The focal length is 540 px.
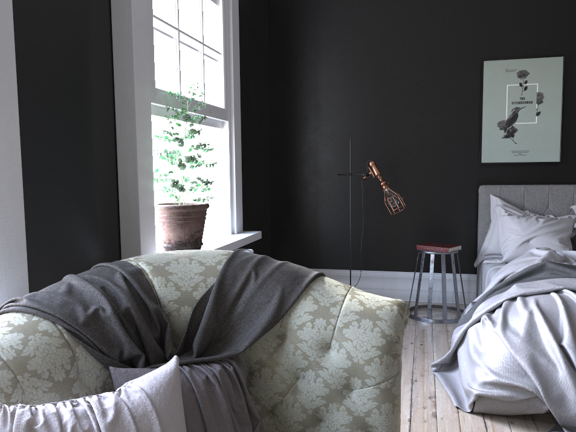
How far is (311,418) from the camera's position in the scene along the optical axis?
2052 mm

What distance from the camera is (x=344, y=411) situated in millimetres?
2009

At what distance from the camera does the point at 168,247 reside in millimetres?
3544

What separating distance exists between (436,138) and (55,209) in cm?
427

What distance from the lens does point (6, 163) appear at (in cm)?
215

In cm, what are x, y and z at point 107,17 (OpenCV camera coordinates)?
(-103, -113, 307)

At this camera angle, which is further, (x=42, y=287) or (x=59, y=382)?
(x=42, y=287)

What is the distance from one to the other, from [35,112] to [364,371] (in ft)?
6.16

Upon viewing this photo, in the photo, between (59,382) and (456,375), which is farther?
(456,375)

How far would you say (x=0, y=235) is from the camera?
6.94 ft

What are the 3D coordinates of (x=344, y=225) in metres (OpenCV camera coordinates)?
(0.65, 0.11, 6.12)

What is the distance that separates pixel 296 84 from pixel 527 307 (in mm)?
3754

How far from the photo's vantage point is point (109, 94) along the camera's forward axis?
309cm

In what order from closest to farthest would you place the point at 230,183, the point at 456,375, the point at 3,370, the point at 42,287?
1. the point at 3,370
2. the point at 42,287
3. the point at 456,375
4. the point at 230,183

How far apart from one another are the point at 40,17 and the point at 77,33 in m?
0.28

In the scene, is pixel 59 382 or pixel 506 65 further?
pixel 506 65

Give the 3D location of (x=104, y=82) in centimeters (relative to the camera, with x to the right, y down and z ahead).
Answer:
(-104, -75, 304)

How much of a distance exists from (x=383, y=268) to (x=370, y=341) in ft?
13.5

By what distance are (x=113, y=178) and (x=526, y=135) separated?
14.0 ft

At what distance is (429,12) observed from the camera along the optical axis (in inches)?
225

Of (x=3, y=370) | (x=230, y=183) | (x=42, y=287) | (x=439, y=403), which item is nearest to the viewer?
(x=3, y=370)

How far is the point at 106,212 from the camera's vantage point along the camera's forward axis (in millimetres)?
3061

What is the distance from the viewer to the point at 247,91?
18.0 feet
